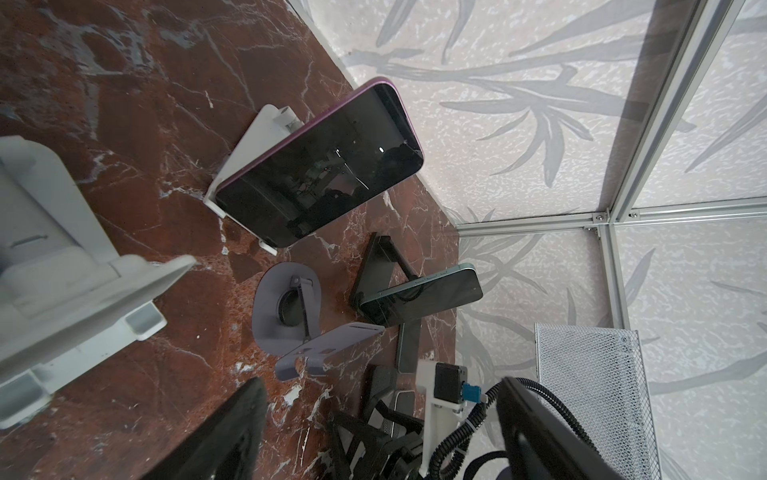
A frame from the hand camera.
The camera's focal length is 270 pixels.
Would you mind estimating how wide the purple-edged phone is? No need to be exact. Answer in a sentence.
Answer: To grasp the purple-edged phone, the gripper must open about 0.07 metres.
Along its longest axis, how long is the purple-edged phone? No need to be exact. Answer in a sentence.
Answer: The estimated length of the purple-edged phone is 0.14 metres.
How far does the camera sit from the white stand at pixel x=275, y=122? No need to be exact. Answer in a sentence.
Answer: In this image, the depth of the white stand at pixel x=275, y=122 is roughly 0.25 metres.
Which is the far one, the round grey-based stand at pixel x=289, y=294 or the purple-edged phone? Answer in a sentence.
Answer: When the round grey-based stand at pixel x=289, y=294 and the purple-edged phone are compared by camera distance, the farther is the round grey-based stand.
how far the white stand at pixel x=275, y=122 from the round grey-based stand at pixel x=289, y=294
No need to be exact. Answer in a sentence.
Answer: The segment joining the white stand at pixel x=275, y=122 and the round grey-based stand at pixel x=289, y=294 has a length of 0.15 metres.
